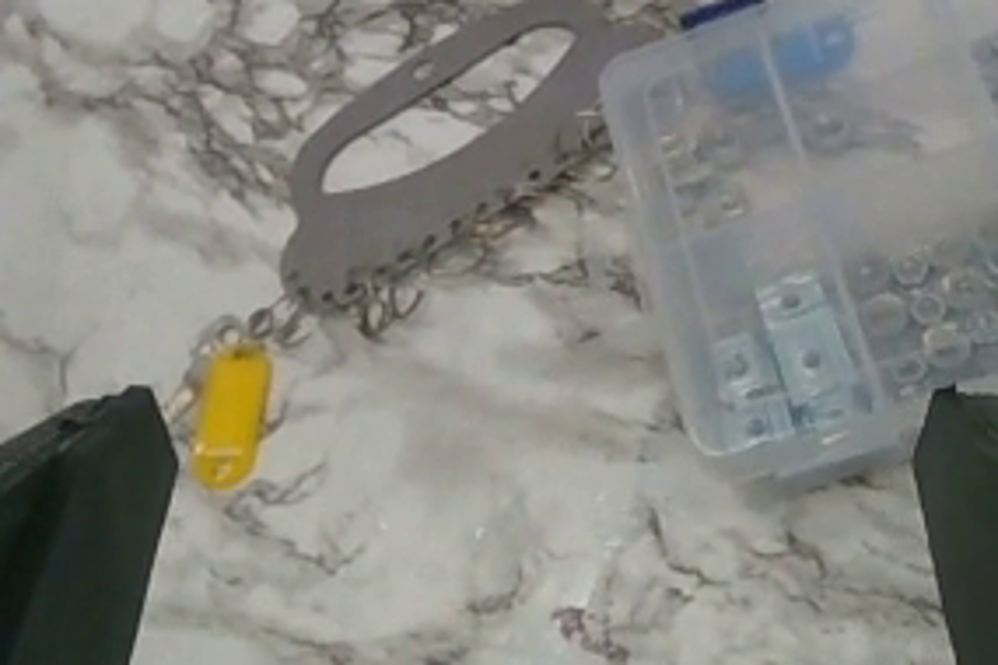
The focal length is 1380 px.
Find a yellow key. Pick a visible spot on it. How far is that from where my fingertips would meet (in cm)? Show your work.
Where the fingertips would meet: pixel (534, 435), depth ≈ 14.9 cm
Yellow key: pixel (225, 407), depth ≈ 44.1 cm
Forward = object depth − fingertip depth = 44.1 − 14.9 = 29.2 cm
Right of the fingertips ≈ -11.1 cm
Down from the fingertips ≈ 2.9 cm
Straight-line distance = √(forward² + right² + down²) = √(29.2² + (-11.1)² + 2.9²) = 31.4 cm
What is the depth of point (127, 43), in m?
0.542
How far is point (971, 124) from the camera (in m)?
0.389
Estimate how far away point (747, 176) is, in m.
0.397
